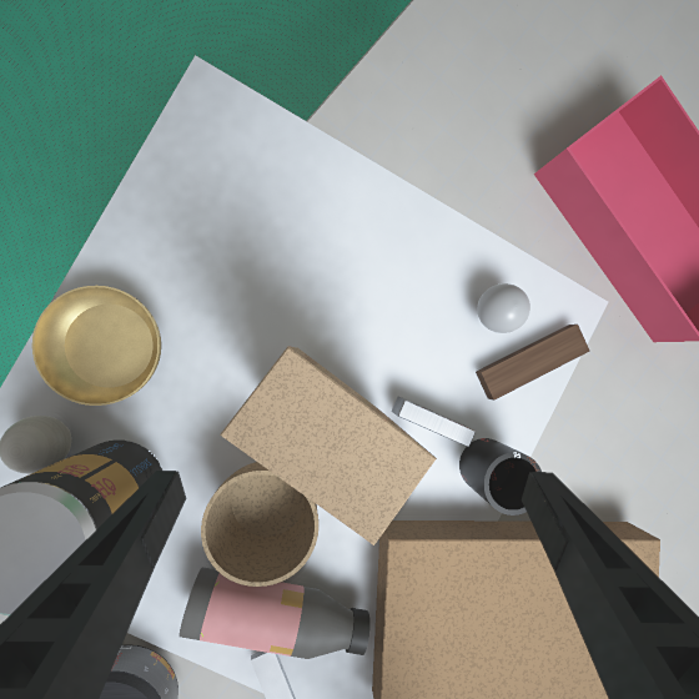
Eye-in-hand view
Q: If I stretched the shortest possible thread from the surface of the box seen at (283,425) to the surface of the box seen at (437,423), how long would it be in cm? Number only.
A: 1.1
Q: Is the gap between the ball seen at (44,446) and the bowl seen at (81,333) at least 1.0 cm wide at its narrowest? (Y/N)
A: Y
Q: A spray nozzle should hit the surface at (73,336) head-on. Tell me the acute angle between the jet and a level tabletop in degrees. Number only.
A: 89
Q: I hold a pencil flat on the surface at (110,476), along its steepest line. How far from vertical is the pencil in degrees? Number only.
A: 0
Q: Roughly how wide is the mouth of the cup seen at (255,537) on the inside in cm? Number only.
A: 7.5
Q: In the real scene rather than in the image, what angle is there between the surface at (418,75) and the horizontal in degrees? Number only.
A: 0
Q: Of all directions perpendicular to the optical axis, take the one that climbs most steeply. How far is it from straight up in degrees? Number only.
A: 84
